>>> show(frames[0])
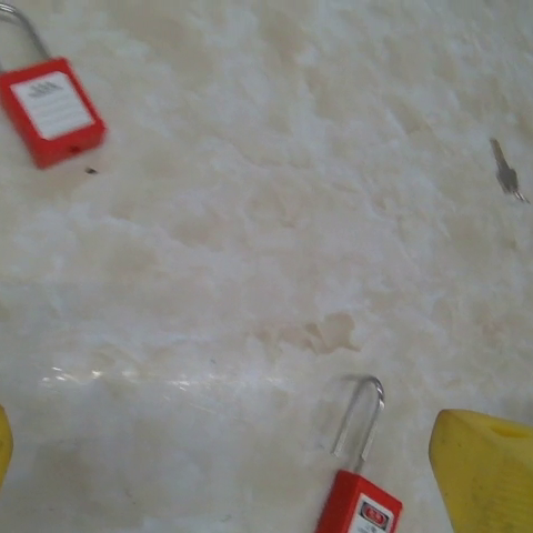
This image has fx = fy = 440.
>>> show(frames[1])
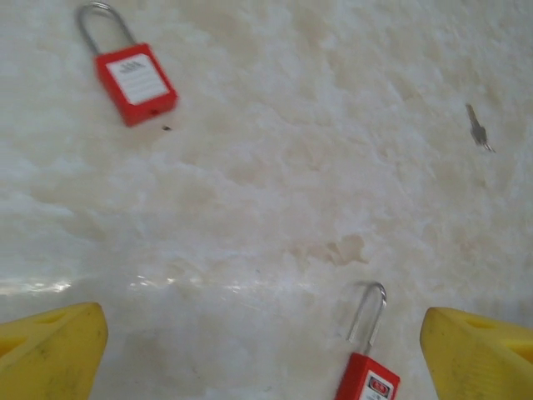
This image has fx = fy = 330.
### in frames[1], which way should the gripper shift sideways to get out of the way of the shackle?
left

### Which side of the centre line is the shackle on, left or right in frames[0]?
right

